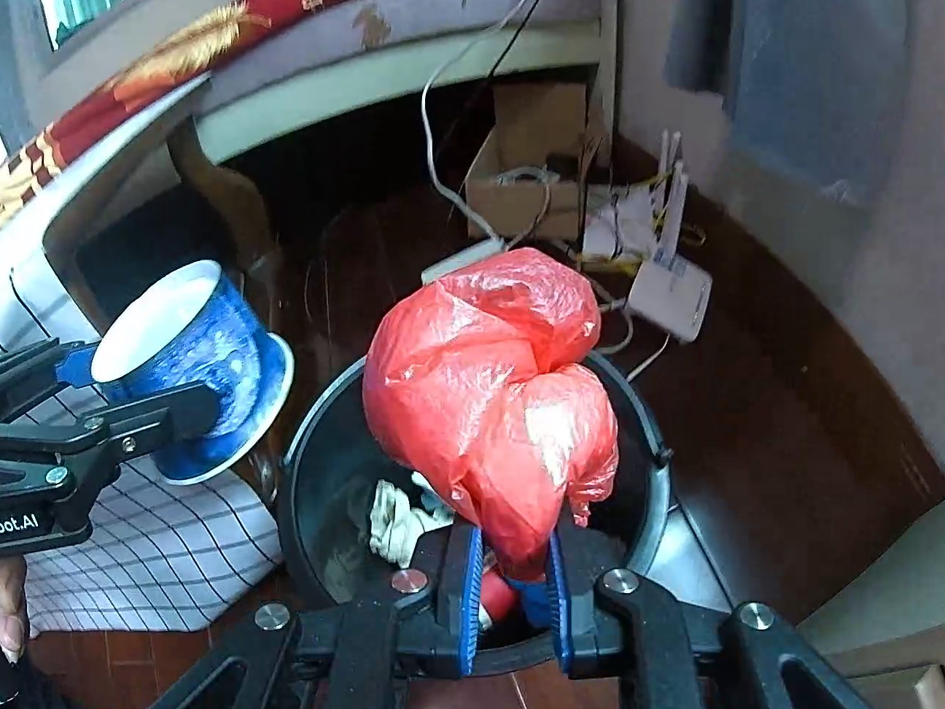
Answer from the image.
Q1. How wide is the crinkly red plastic bag from the gripper's point of view?
A1. 7.1cm

Q2. Distance of the dark round trash bin @ x=335, y=463 relative to the cardboard box @ x=538, y=117?
A2. They're about 78.7cm apart.

